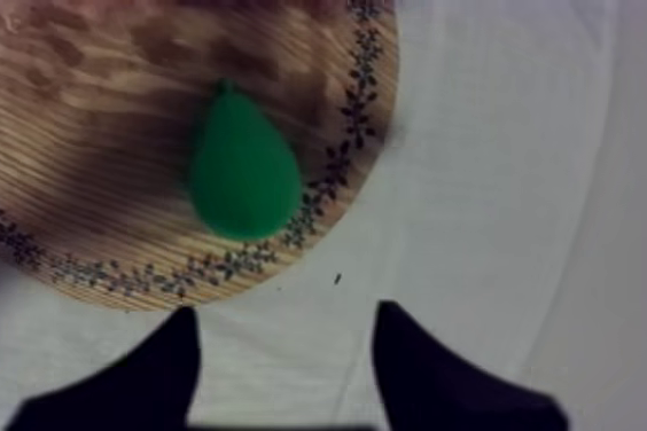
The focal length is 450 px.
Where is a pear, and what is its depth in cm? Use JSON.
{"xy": [243, 172], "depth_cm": 21.6}
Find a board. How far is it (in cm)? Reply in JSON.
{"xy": [68, 125], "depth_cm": 23.0}
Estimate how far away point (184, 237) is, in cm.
26.6
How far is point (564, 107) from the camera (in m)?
0.31
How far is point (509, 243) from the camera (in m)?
0.34
